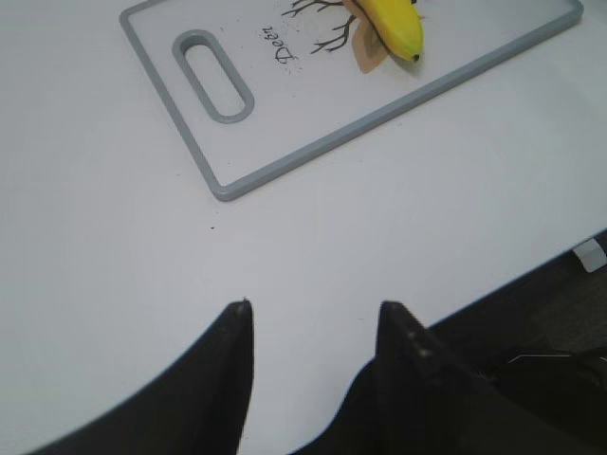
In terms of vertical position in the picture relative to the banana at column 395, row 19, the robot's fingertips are further down.
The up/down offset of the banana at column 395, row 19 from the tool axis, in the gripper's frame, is 3 inches up.
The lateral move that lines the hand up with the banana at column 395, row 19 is 3 inches to the right.
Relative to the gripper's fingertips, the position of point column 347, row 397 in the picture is lower.
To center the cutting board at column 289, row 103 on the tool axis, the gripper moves 1 inch to the left and 1 inch up.
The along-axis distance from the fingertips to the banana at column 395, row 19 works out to 12 inches.
